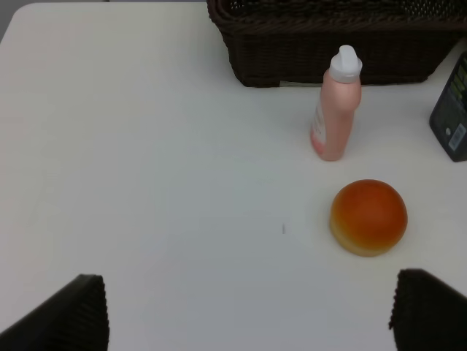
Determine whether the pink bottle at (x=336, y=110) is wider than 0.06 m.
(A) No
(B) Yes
A
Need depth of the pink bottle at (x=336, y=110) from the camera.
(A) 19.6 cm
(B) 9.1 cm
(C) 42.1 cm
C
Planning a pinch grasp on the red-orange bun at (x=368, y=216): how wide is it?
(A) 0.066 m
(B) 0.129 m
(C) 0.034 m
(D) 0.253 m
A
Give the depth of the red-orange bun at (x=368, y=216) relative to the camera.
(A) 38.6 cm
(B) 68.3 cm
A
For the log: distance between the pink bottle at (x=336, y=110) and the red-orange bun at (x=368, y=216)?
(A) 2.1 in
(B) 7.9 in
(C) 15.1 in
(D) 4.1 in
D
